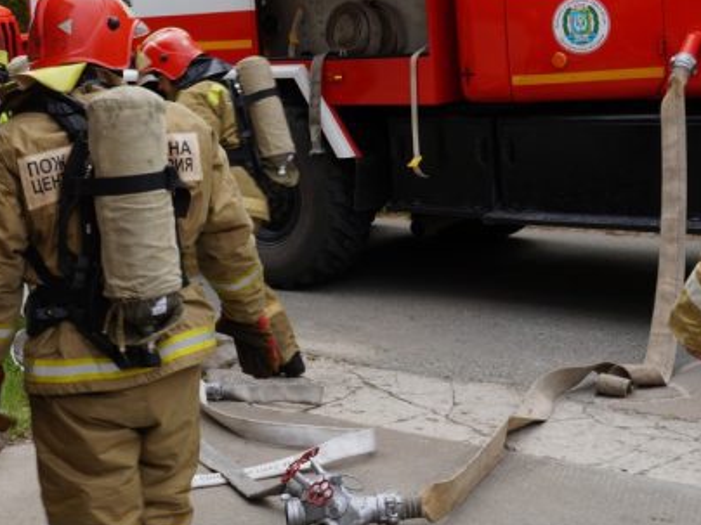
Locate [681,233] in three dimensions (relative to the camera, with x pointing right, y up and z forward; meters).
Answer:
(1.42, 0.13, 5.92)

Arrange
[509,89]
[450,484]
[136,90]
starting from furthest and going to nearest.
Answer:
1. [509,89]
2. [450,484]
3. [136,90]

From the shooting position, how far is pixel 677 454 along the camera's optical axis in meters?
4.86

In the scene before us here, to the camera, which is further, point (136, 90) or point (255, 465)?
point (255, 465)

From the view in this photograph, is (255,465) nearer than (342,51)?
Yes

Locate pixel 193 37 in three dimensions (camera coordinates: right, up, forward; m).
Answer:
(-0.95, 1.37, 7.89)

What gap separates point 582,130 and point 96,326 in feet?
13.7

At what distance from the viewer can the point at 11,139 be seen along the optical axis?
295cm

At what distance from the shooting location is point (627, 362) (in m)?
6.16

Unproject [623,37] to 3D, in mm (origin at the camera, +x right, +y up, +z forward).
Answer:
(1296, 1083, 6442)

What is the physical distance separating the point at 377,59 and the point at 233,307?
4.03 m

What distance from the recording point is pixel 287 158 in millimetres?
6565

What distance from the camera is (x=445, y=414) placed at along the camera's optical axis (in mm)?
5452

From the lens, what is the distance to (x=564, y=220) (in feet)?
22.5

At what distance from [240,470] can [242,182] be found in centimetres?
215

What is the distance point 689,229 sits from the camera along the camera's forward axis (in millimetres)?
6392

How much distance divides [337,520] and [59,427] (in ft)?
4.07

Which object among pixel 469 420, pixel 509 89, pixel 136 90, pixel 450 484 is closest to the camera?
pixel 136 90

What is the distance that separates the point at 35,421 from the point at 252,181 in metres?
3.50

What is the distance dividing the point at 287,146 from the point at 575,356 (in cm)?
171

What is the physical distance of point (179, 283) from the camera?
299 centimetres

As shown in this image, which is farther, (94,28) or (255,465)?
(255,465)

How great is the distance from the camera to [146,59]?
5.97 m
